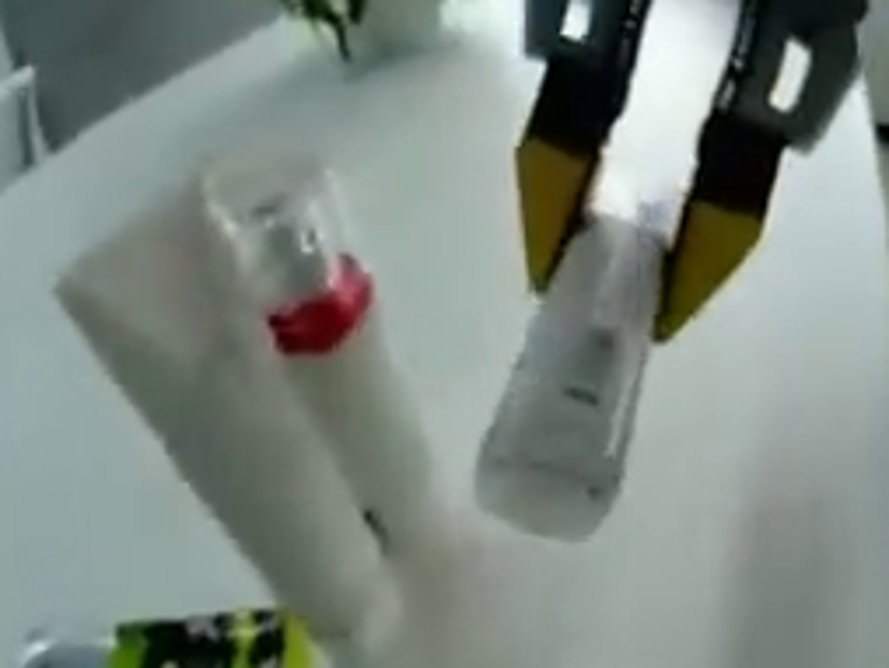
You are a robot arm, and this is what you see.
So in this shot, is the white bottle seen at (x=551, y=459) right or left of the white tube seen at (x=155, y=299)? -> right
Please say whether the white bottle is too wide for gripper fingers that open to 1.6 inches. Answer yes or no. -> no
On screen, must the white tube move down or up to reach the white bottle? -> down
